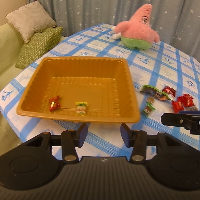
Along the camera's viewing axis, the orange tray @ (79, 64) is 13.6 in out.
Along the camera's viewing axis, the surface at (72, 113) is 11.5 in out.
Relative to the camera, the surface at (145, 31) sits at a depth of 16.3 in.
Measured point to point, the surface at (194, 142) and the orange tray @ (79, 64) are 17.2 in apart.
The distance between the lens and the surface at (154, 103) is 12.8 in.
